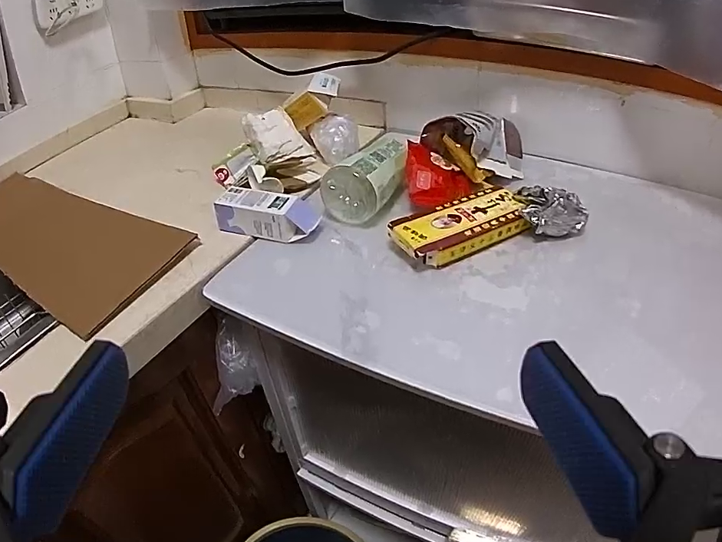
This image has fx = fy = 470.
In this photo, the way the white milk carton near <265, 214> must go, left or right, to reach the red snack bag near <434, 174> is right.
For the yellow box near <465, 228> to get to the white milk carton near <265, 214>, it must be dragged across the image to the left.
